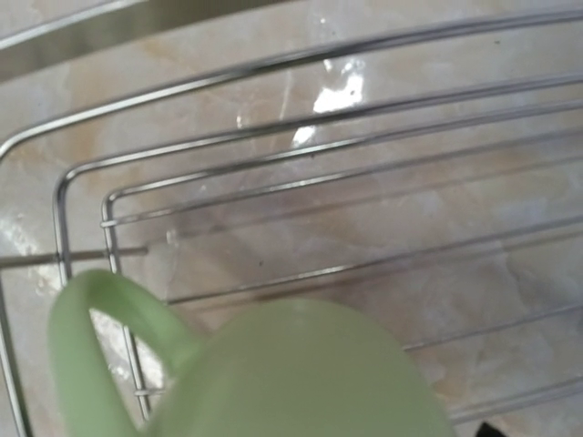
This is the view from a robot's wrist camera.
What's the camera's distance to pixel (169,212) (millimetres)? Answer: 180 millimetres from the camera.
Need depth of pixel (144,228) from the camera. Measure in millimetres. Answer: Close to 180 millimetres.
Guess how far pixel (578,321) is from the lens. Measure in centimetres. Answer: Looks like 16.9 centimetres.
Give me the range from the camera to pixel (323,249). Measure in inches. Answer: About 6.9 inches.
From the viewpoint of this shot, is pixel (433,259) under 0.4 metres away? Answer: yes
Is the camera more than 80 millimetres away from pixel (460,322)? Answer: yes
